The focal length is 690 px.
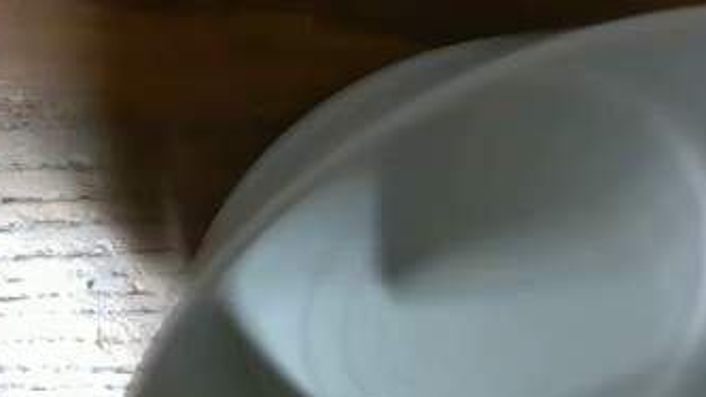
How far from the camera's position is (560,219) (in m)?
0.121

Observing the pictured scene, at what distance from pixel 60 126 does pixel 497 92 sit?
0.217 ft

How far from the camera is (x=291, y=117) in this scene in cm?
10.7

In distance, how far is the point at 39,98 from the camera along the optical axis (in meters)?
0.097

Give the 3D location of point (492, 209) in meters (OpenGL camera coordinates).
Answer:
(0.022, -0.002, -0.117)

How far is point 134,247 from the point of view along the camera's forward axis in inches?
4.30

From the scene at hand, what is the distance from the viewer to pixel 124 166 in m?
0.104

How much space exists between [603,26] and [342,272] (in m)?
0.055

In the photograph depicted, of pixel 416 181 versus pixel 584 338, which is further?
pixel 584 338

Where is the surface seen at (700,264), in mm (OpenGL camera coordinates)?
(59, -11, -129)

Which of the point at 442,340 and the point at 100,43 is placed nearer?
the point at 100,43

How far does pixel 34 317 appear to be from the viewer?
110 millimetres

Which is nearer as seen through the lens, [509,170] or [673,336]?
[509,170]

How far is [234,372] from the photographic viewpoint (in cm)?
11.5

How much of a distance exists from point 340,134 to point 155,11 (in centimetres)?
3.3

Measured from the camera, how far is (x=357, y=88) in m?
0.108

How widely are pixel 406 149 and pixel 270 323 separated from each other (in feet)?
0.121

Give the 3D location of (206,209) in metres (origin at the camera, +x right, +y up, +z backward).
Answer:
(-0.024, -0.002, -0.110)

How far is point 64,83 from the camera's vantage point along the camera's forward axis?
97 millimetres

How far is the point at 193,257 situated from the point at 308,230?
20 millimetres

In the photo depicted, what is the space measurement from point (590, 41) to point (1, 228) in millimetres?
96
